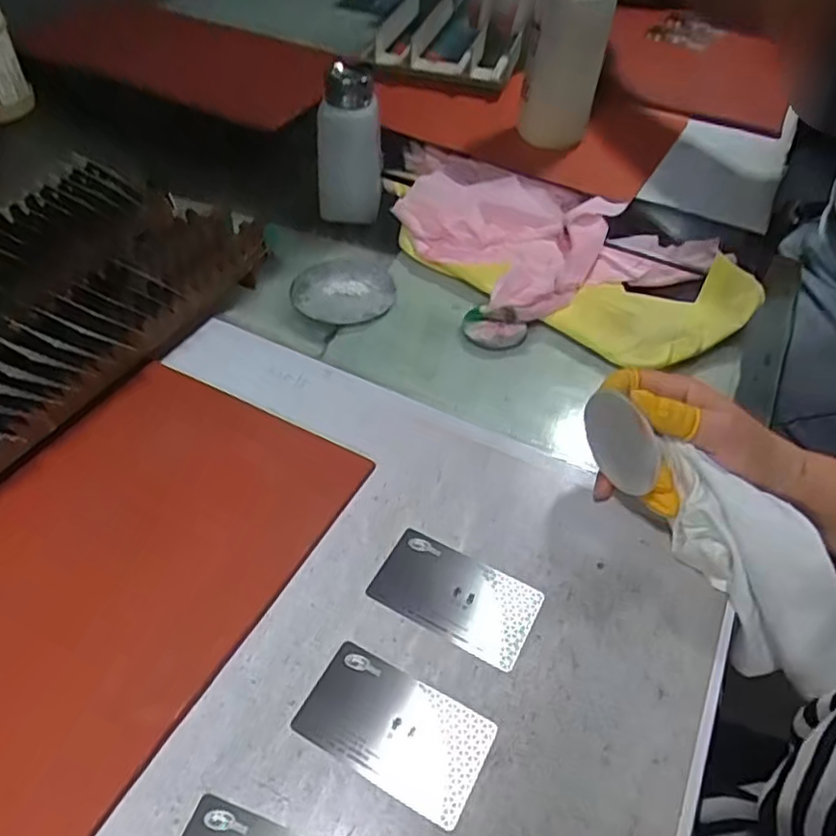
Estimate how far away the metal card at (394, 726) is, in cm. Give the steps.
Opposite edges: (314, 685), (476, 780)
True size ≈ 9.1 cm
Size in pixels = √((476 - 314)² + (780 - 685)²) = 188 px
Focal length ≈ 650 px
Distance = focal length · true size / size in pixels = 650 · 9.1 / 188 = 31.5 cm
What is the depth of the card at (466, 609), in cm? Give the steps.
Opposite edges: (386, 557), (527, 635)
True size ≈ 8.9 cm
Size in pixels = √((527 - 386)² + (635 - 557)²) = 161 px
Distance = focal length · true size / size in pixels = 650 · 8.9 / 161 = 35.9 cm
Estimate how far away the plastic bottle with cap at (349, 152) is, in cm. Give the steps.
Opposite edges: (349, 64), (349, 224)
True size ≈ 13.9 cm
Size in pixels = 224 - 64 = 160 px
Distance = focal length · true size / size in pixels = 650 · 13.9 / 160 = 56.5 cm
